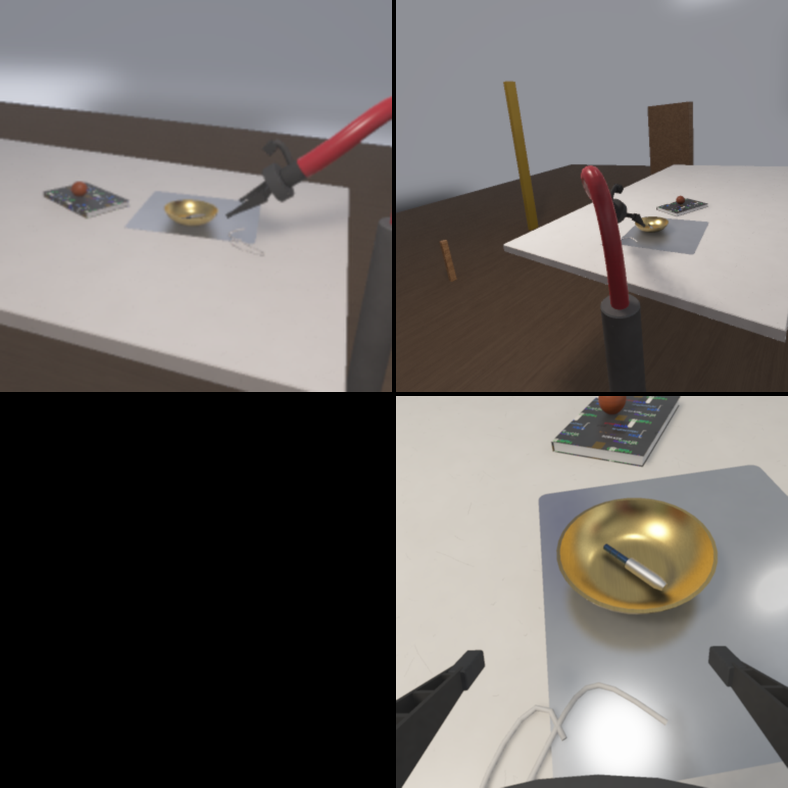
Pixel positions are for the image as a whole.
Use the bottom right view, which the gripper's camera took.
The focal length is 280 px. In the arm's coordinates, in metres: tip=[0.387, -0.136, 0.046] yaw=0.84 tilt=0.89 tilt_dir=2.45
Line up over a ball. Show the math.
Ball: at (611, 403)
Going straight down, the gripper lands at: (600, 693)
Offset right in the picture ≈ 0.026 m
Offset up in the picture ≈ 0.379 m
Picture right, in the arm's axes = (cos(yaw), sin(yaw)) = (cos(0.84), sin(0.84)) = (0.667, 0.745)
Picture up, in the arm's axes = (-sin(yaw), cos(yaw)) = (-0.745, 0.667)
Move = offset right × picture right + offset up × picture up = 0.026 × (0.667, 0.745) + 0.379 × (-0.745, 0.667) = (-0.265, 0.272) m
New position = tip + move = (0.387, -0.136) + (-0.265, 0.272) = (0.122, 0.136) m
Distance to move = √((-0.265)² + 0.272²) = 0.380 m
Already lined up (within 0.02 m)? 0.380 ≥ 0.02, so no
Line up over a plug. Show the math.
Plug: at (638, 569)
Going straight down, the gripper lands at: (600, 693)
Offset right in the picture ≈ 0.034 m
Offset up in the picture ≈ 0.095 m
Picture right, in the arm's axes = (cos(yaw), sin(yaw)) = (cos(0.84), sin(0.84)) = (0.667, 0.745)
Picture up, in the arm's axes = (-sin(yaw), cos(yaw)) = (-0.745, 0.667)
Move = offset right × picture right + offset up × picture up = 0.034 × (0.667, 0.745) + 0.095 × (-0.745, 0.667) = (-0.048, 0.089) m
New position = tip + move = (0.387, -0.136) + (-0.048, 0.089) = (0.339, -0.047) m
Distance to move = √((-0.048)² + 0.089²) = 0.101 m
Already lined up (within 0.02 m)? 0.101 ≥ 0.02, so no
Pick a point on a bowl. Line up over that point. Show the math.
Bowl: at (643, 540)
Going straight down, the gripper lands at: (600, 693)
Offset right in the picture ≈ 0.044 m
Offset up in the picture ≈ 0.139 m
Picture right, in the arm's axes = (cos(yaw), sin(yaw)) = (cos(0.84), sin(0.84)) = (0.667, 0.745)
Picture up, in the arm's axes = (-sin(yaw), cos(yaw)) = (-0.745, 0.667)
Move = offset right × picture right + offset up × picture up = 0.044 × (0.667, 0.745) + 0.139 × (-0.745, 0.667) = (-0.074, 0.125) m
New position = tip + move = (0.387, -0.136) + (-0.074, 0.125) = (0.313, -0.011) m
Distance to move = √((-0.074)² + 0.125²) = 0.145 m
Already lined up (within 0.02 m)? 0.145 ≥ 0.02, so no
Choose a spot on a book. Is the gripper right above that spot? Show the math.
Book: at (618, 430)
Going straight down, the gripper lands at: (600, 693)
Offset right in the picture ≈ 0.033 m
Offset up in the picture ≈ 0.344 m
Picture right, in the arm's axes = (cos(yaw), sin(yaw)) = (cos(0.84), sin(0.84)) = (0.667, 0.745)
Picture up, in the arm's axes = (-sin(yaw), cos(yaw)) = (-0.745, 0.667)
Move = offset right × picture right + offset up × picture up = 0.033 × (0.667, 0.745) + 0.344 × (-0.745, 0.667) = (-0.234, 0.254) m
New position = tip + move = (0.387, -0.136) + (-0.234, 0.254) = (0.153, 0.118) m
Distance to move = √((-0.234)² + 0.254²) = 0.345 m
Lined up (within 0.02 m)? 0.345 ≥ 0.02, so no
